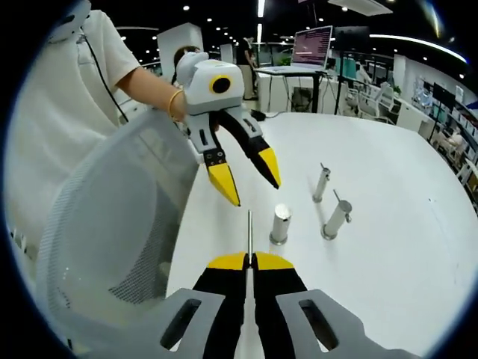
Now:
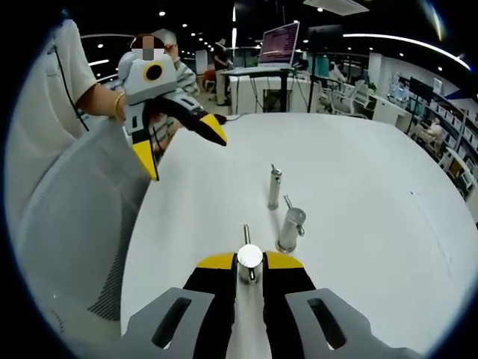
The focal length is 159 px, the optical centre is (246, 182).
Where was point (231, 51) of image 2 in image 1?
[256, 46]
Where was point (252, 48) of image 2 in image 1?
[278, 44]
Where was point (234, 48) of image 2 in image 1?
[260, 43]
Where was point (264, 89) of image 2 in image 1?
[294, 87]
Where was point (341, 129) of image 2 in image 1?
[370, 133]
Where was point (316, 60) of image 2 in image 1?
[343, 60]
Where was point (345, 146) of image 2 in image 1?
[374, 150]
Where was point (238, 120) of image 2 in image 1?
[276, 117]
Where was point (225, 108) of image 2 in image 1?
[252, 102]
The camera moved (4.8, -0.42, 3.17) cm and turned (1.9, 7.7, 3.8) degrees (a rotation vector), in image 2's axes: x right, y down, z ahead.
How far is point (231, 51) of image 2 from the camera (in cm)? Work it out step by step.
In image 1: (256, 46)
Lens distortion: too large to triangulate
Estimated depth: about 375.7 cm
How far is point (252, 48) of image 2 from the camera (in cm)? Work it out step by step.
In image 1: (278, 44)
Lens distortion: too large to triangulate
Estimated depth: about 371.4 cm
